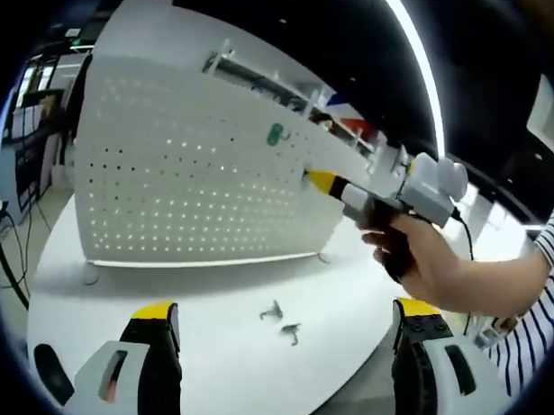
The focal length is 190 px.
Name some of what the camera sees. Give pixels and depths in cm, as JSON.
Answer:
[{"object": "pegboard", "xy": [191, 192], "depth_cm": 31.1}, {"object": "table", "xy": [219, 371], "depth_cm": 19.8}]

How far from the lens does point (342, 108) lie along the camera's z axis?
3588 millimetres

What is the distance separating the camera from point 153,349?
4.9 cm

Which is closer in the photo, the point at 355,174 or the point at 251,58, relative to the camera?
the point at 355,174

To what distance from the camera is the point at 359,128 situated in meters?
3.653

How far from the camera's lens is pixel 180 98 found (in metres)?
0.224

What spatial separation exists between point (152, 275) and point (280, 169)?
1.135 feet

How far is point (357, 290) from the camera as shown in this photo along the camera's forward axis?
0.531 meters

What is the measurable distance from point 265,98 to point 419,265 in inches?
13.18

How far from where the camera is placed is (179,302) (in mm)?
290

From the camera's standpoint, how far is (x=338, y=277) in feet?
1.853

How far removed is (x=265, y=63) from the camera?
92.28 inches

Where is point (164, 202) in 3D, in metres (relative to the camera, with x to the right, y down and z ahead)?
(-0.194, -0.011, 0.290)

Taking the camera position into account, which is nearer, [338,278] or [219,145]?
[219,145]

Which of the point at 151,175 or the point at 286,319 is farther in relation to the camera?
the point at 286,319

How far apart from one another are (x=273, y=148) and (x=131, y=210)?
28.5 centimetres

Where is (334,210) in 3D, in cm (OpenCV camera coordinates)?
(18.1, 0.8, 58.5)

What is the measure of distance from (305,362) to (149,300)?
0.995 ft
